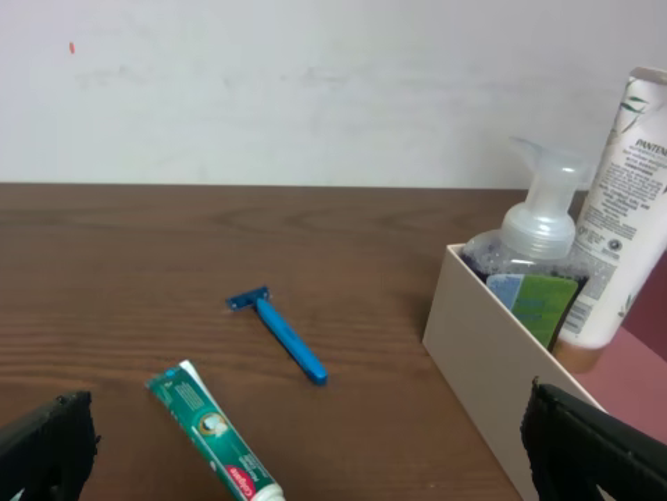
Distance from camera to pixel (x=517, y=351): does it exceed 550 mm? No.
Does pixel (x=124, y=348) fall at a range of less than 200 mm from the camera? No.
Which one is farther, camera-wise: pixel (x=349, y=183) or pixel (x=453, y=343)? pixel (x=349, y=183)
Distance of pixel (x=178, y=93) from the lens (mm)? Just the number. 535
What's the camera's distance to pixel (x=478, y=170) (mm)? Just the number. 653
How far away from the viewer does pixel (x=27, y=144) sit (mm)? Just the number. 537
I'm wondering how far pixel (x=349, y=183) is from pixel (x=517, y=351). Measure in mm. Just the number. 417
